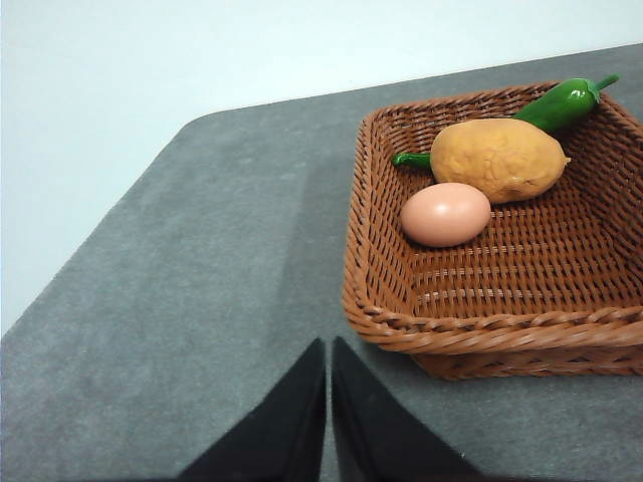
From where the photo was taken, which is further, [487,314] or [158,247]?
[158,247]

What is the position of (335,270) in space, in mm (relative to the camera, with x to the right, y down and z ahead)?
(4, 22, 338)

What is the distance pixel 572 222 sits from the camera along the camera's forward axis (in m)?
0.319

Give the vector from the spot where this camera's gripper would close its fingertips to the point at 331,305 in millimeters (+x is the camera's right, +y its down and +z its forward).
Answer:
(0, 14, 183)

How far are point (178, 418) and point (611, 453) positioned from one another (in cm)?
21.3

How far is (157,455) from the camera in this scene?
236 mm

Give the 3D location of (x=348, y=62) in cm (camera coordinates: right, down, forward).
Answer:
(2.8, -26.8, 68.4)

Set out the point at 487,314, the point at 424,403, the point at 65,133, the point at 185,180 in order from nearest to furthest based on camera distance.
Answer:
1. the point at 424,403
2. the point at 487,314
3. the point at 185,180
4. the point at 65,133

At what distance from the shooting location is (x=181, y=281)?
1.180 ft

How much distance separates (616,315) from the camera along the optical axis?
0.594 ft

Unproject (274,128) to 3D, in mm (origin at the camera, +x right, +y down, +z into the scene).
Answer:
(-75, -157, 630)

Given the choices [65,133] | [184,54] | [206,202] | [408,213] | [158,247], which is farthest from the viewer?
[65,133]

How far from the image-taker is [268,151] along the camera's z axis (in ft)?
1.829

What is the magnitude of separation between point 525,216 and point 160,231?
0.319 metres

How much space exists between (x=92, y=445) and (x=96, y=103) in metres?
0.632

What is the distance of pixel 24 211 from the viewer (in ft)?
2.566

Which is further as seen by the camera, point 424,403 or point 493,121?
point 493,121

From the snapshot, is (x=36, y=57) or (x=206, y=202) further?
(x=36, y=57)

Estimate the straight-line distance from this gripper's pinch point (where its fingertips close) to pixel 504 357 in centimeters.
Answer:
12.4

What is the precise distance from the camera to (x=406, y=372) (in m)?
0.252

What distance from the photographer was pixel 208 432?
0.242 m

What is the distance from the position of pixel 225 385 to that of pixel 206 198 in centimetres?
25.3

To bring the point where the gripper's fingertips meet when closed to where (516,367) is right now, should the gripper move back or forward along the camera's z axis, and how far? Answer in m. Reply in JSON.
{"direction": "forward", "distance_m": 0.098}

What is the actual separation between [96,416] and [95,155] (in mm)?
610

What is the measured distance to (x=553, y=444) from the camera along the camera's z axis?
20.7 centimetres

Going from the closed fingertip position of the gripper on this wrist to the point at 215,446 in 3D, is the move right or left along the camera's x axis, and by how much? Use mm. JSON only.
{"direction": "left", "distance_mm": 20}

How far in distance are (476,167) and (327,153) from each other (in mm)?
229
